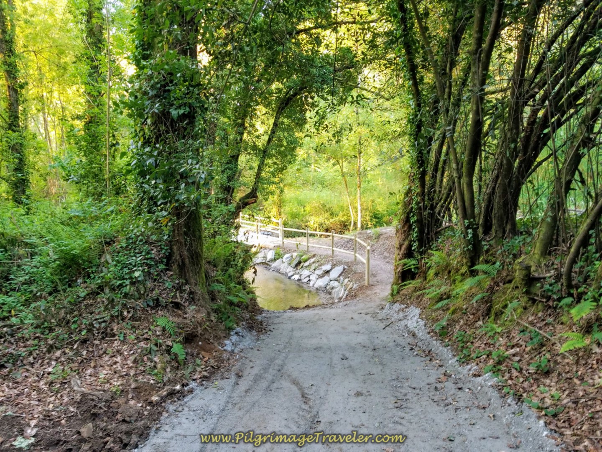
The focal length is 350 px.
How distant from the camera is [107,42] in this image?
8633 millimetres

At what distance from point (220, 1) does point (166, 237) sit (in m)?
3.14

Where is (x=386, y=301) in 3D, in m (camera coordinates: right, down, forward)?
(2.12, 1.87, 8.66)

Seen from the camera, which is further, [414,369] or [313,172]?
[313,172]

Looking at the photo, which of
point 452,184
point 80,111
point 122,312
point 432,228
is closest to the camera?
point 122,312

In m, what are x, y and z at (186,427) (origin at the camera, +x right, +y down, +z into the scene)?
(-1.02, 1.80, 3.13)

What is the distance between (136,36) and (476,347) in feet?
18.7

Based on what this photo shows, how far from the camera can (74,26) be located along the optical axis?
981cm

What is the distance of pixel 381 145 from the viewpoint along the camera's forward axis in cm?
1483

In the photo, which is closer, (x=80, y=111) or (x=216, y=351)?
(x=216, y=351)

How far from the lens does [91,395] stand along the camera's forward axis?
3.18 metres

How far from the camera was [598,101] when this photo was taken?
3.73 metres

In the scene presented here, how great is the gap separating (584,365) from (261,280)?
13986 millimetres

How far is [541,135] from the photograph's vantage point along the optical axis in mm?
4672

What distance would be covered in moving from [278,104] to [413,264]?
565 centimetres

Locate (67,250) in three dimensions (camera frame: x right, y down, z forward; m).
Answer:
(-3.04, 0.31, 4.56)

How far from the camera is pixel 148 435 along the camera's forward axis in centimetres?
296

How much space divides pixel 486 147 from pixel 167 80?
5.27 meters

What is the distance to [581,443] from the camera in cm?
246

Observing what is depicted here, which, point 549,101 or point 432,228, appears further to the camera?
point 432,228

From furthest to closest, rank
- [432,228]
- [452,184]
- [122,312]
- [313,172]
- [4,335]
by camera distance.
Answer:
[313,172]
[432,228]
[452,184]
[122,312]
[4,335]

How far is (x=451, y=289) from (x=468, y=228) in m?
1.10

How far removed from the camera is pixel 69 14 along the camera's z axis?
10.9 m
